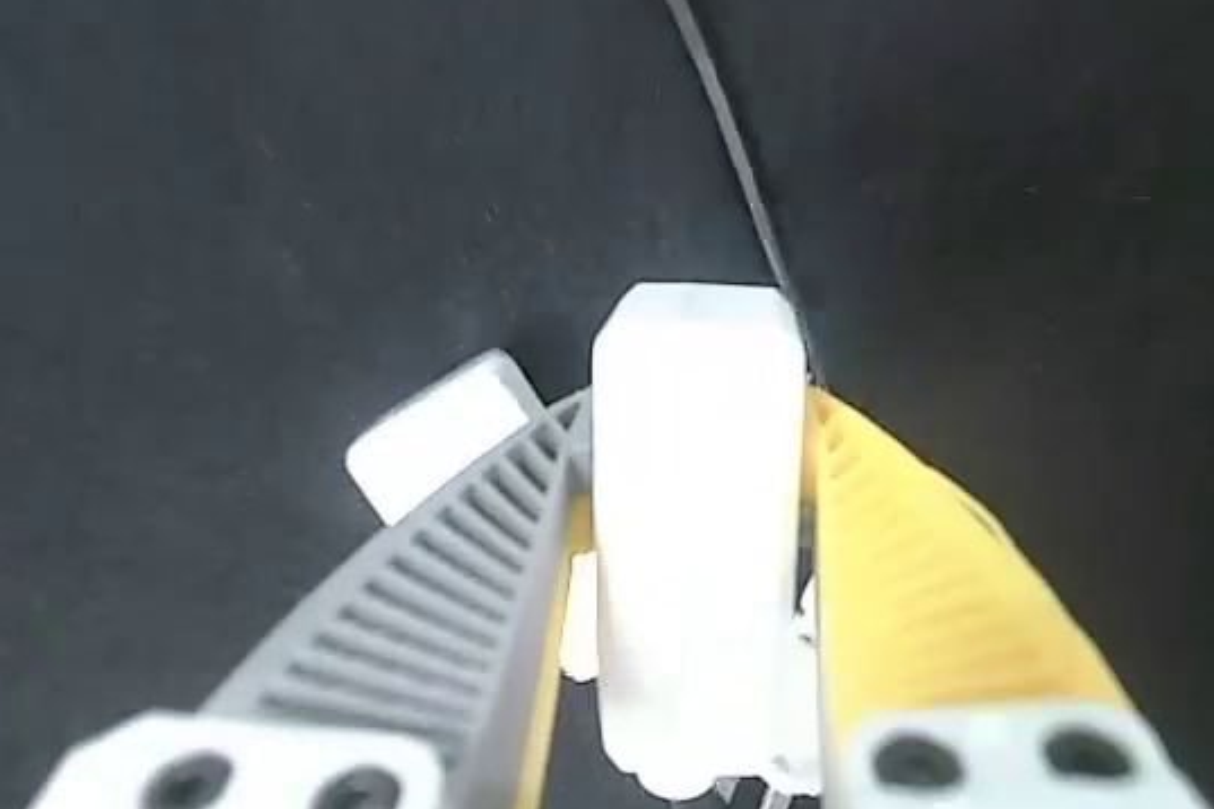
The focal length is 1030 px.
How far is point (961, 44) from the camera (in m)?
0.179
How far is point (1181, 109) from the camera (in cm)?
18.3
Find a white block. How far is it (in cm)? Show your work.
Pixel: (699, 364)
Edge pixels: (597, 542), (794, 542)
Apparent size = 794 - 597 = 197 px
Real size: about 2.2 cm
Distance = focal length * real size / apparent size = 1030 * 2.2 / 197 = 11.5 cm
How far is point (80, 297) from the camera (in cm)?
18.0
